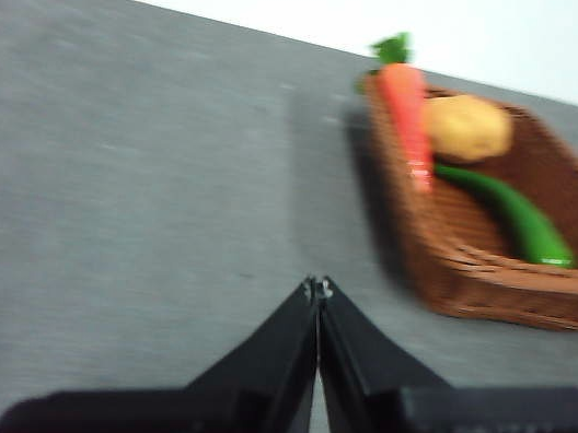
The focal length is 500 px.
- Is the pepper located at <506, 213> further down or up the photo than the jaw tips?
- Up
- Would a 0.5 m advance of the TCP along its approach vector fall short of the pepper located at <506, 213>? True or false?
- False
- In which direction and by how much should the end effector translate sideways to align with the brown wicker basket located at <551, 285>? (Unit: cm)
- Right 12.3 cm
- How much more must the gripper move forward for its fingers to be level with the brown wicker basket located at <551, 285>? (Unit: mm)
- 115 mm
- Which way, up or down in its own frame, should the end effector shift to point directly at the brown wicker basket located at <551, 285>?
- Down
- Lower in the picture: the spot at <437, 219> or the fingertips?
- The fingertips
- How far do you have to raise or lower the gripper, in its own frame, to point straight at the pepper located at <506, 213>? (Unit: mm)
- Down 79 mm
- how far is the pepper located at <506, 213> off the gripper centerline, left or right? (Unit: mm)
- Right 147 mm
